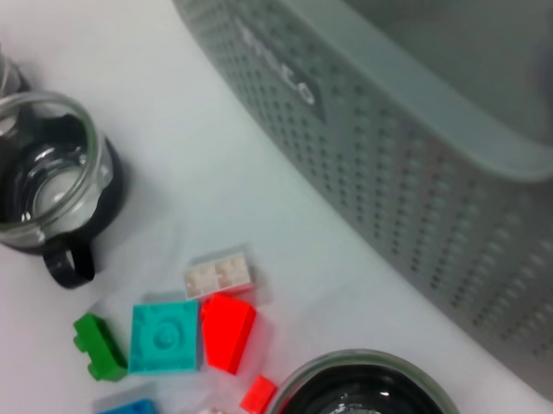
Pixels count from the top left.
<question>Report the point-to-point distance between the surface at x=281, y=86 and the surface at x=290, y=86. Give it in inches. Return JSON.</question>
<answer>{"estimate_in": 0.5}</answer>
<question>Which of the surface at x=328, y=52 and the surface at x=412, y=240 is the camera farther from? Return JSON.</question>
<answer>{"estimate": "surface at x=412, y=240"}</answer>
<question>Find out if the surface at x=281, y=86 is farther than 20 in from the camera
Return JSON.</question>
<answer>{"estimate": false}</answer>
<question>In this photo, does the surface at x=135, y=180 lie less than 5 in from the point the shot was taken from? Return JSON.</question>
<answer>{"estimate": false}</answer>
